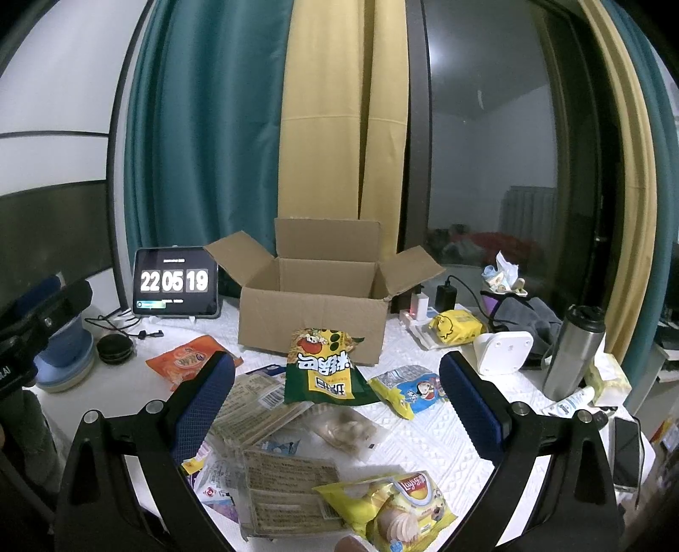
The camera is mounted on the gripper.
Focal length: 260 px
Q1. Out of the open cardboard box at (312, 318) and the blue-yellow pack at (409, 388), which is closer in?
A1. That would be the blue-yellow pack.

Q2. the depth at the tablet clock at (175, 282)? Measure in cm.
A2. It's 56.9 cm away.

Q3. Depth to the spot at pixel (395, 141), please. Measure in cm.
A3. Roughly 51.2 cm.

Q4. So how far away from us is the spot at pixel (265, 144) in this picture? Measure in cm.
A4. I'd say 60.6 cm.

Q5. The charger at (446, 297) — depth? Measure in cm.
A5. Roughly 59.5 cm from the viewpoint.

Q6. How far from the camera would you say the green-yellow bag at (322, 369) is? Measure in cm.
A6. Maybe 32.7 cm.

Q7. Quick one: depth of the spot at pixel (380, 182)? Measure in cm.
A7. I'd estimate 56.3 cm.

